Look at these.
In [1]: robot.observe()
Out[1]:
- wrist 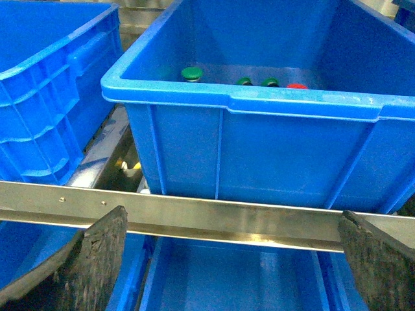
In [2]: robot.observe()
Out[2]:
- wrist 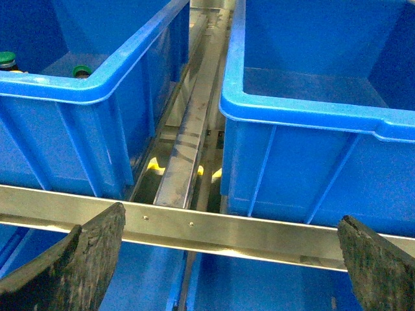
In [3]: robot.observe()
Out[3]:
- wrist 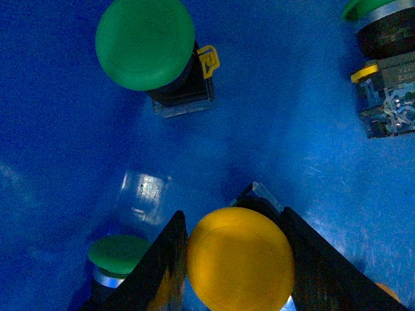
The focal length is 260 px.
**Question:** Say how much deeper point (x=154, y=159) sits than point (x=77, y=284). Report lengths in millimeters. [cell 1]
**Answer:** 216

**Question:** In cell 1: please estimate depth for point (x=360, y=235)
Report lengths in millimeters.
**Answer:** 88

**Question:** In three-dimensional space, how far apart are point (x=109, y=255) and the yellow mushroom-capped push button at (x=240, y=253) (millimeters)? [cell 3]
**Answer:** 87

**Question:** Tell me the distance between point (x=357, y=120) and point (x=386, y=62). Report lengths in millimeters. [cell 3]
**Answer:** 40

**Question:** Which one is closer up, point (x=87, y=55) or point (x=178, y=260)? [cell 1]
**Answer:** point (x=87, y=55)

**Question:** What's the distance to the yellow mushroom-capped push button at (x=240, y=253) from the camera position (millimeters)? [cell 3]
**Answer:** 83

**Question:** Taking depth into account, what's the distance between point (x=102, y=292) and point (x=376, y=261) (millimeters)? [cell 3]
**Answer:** 154

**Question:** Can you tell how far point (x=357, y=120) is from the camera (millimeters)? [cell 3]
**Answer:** 157

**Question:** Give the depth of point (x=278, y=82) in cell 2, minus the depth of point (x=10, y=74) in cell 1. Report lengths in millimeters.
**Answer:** 324

